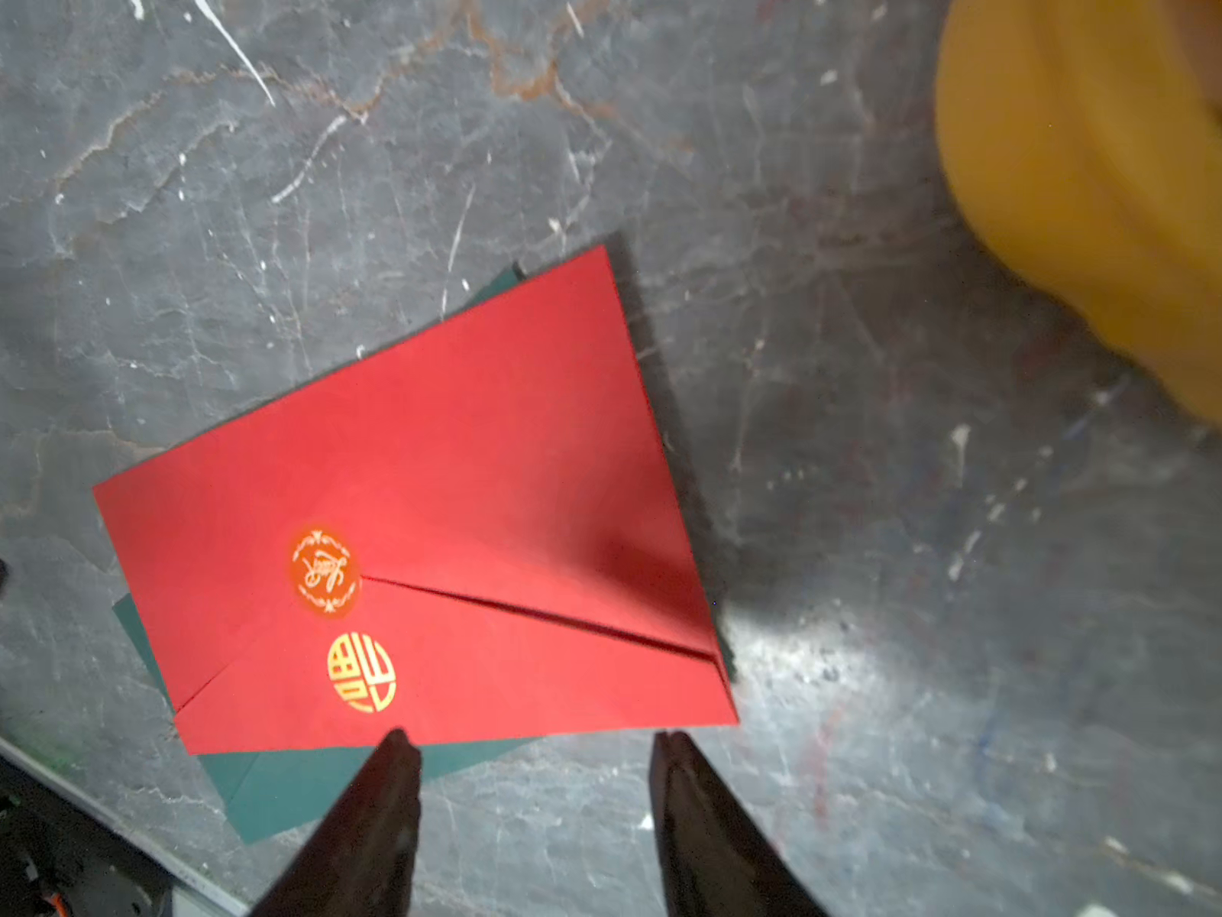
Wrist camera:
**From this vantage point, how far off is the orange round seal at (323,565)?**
around 16.4 cm

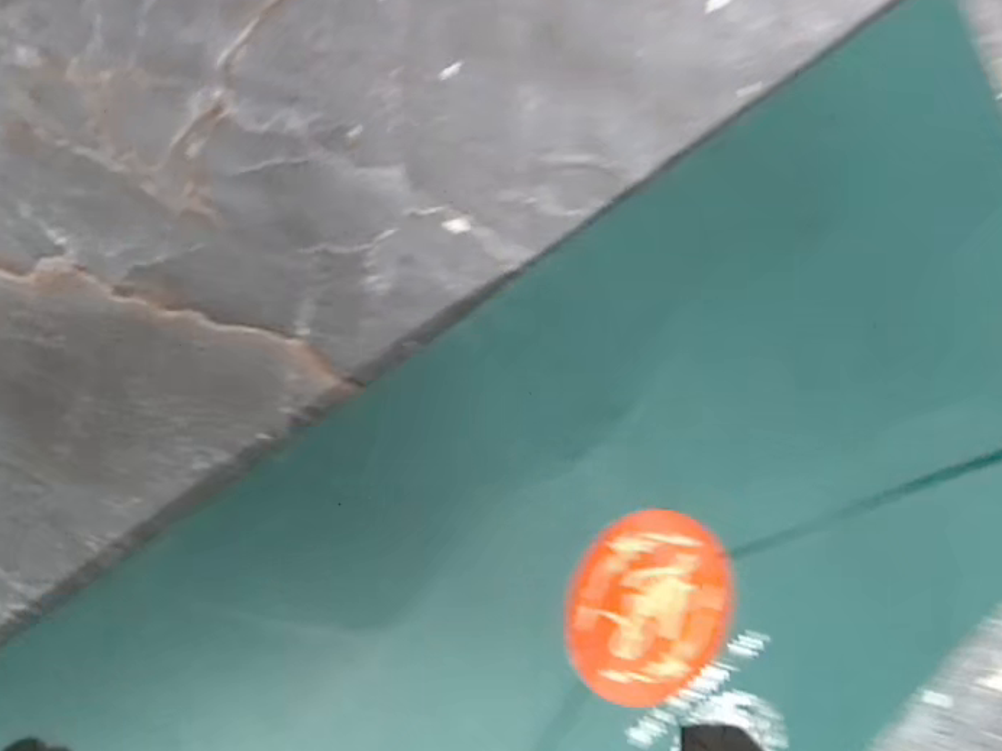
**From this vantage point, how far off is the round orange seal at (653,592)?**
around 16.4 cm

